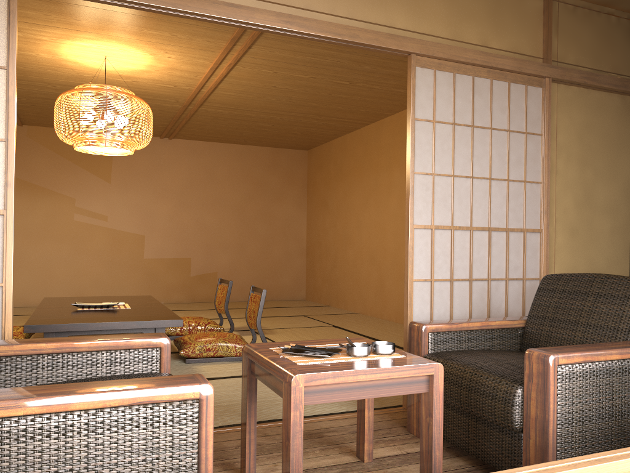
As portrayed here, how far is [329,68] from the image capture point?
194 inches

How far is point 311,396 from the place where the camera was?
1.65 metres

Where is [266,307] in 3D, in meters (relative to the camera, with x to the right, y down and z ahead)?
(-0.71, 0.87, 7.97)

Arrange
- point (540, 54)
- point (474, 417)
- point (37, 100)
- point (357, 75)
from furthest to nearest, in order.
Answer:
point (37, 100) → point (357, 75) → point (540, 54) → point (474, 417)

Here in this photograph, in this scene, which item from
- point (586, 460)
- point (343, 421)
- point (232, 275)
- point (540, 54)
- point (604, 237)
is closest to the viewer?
point (586, 460)

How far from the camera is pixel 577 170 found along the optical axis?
3528 mm

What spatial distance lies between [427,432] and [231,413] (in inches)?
52.8

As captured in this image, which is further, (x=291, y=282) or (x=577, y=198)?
(x=291, y=282)

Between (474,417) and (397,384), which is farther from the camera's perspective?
(474,417)

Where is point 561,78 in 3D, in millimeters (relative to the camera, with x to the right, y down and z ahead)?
(1521, -1041, 3367)

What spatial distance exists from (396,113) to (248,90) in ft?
6.18

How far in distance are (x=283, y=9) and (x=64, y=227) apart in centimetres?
607

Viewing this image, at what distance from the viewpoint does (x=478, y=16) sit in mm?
3214

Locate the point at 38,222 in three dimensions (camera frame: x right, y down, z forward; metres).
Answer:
(-3.84, -0.35, 7.57)

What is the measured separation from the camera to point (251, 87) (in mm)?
5582

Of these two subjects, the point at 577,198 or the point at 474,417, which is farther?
the point at 577,198

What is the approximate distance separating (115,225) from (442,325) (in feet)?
21.3

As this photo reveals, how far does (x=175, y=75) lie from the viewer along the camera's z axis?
5215 mm

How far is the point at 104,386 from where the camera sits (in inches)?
52.3

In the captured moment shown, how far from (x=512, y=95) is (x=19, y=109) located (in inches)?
222

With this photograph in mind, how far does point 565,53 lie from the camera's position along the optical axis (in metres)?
3.49

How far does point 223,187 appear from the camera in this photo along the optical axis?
859 cm

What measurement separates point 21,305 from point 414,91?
6.64 metres
